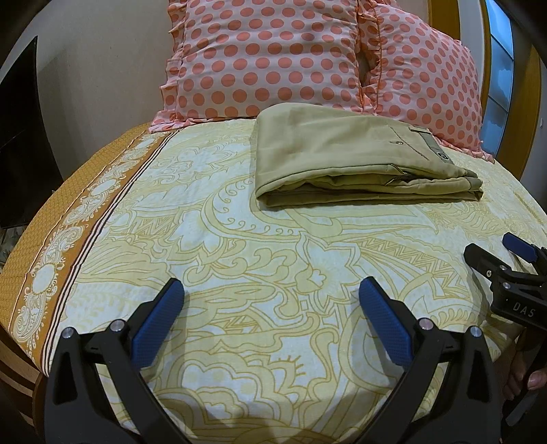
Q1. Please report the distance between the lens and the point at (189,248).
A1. Approximately 14.3 cm

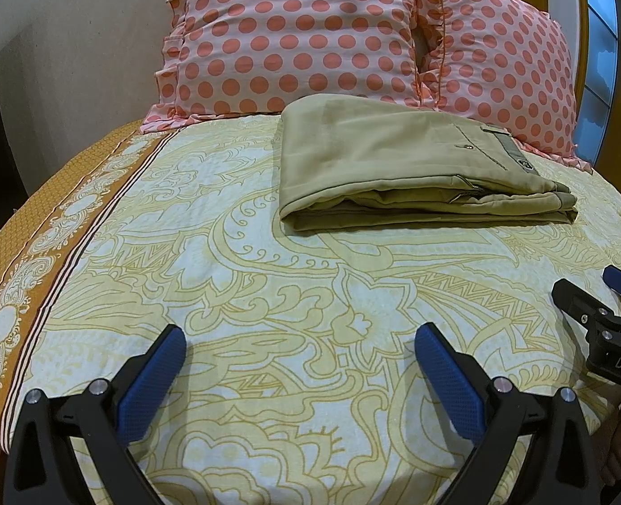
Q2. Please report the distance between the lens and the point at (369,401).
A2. Approximately 9.9 cm

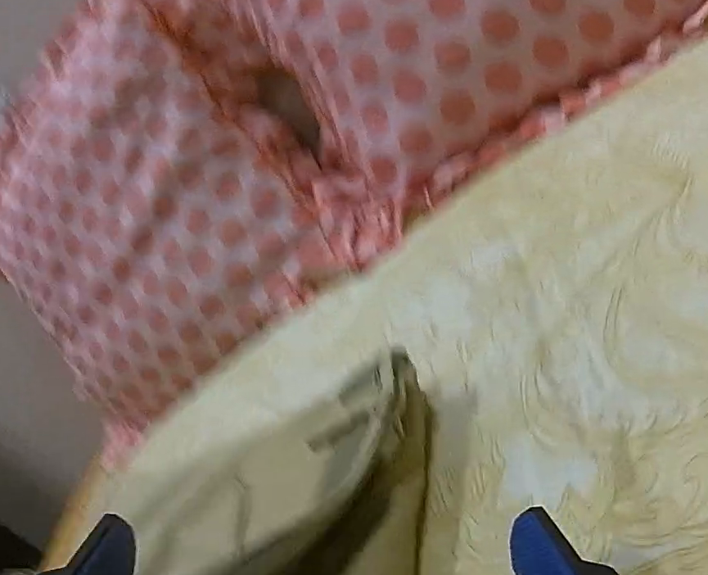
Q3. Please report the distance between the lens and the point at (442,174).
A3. Approximately 40.1 cm

